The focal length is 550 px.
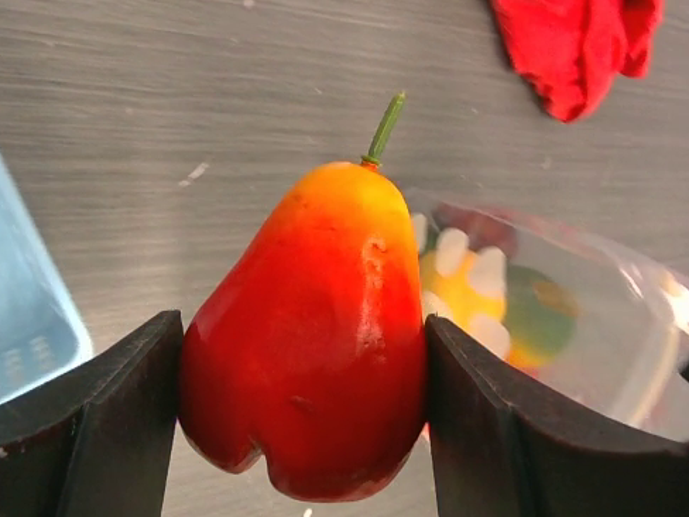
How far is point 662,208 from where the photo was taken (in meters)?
0.65

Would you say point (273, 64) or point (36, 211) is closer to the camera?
point (36, 211)

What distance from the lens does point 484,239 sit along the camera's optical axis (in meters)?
0.31

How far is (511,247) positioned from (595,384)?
8.3 cm

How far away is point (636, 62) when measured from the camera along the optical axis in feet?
1.77

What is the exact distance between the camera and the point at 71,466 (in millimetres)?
74

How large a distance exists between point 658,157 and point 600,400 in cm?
50.1

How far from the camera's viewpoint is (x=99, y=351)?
334 millimetres

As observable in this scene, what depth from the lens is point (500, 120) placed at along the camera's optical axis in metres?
0.50

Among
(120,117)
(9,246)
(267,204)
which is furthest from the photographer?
(267,204)

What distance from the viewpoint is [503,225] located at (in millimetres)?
304

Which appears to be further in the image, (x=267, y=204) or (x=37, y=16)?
(x=267, y=204)

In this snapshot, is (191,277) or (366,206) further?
(191,277)

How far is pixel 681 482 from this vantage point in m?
0.05

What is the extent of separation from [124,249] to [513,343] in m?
0.23

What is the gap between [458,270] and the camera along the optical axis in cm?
32.8

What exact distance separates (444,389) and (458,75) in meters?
0.41

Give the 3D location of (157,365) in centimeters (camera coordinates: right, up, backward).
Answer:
(-4.0, -2.3, -11.7)

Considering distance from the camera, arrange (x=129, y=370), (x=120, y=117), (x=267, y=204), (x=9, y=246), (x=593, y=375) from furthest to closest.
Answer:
(x=267, y=204)
(x=120, y=117)
(x=9, y=246)
(x=593, y=375)
(x=129, y=370)

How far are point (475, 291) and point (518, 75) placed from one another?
0.928 feet

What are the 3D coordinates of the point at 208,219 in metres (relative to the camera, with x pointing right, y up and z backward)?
(-0.091, 0.026, -0.366)

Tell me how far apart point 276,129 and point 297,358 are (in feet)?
0.97

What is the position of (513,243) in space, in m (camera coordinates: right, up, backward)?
(0.087, 0.008, -0.293)
